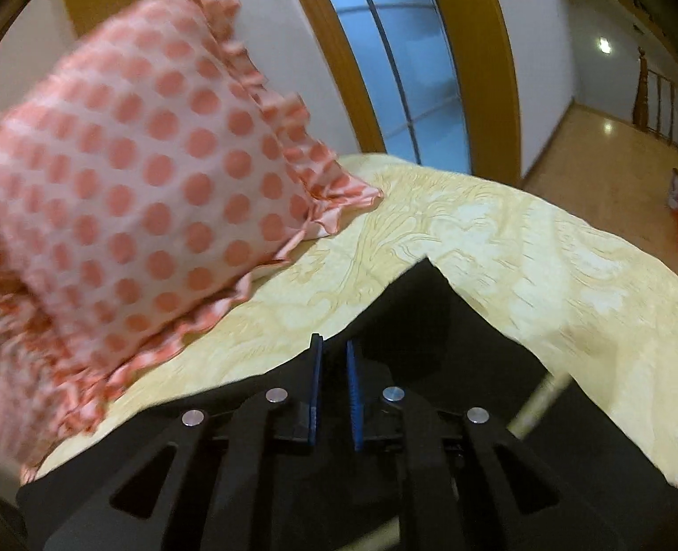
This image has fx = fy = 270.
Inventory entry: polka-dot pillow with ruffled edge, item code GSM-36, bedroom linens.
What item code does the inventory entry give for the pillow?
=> GSM-36
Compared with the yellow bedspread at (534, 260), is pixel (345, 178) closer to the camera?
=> No
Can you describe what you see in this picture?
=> Your open gripper is above a dark cloth lying on a pale yellow patterned cover, with a ruffled polka-dot pillow to the left and a doorway and wooden floor in the background.
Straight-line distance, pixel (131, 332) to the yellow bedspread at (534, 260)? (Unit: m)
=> I'd say 0.368 m.
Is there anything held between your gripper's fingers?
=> No, the fingers are apart and nothing is clearly held between them.
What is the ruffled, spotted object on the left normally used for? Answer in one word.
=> Cushioning
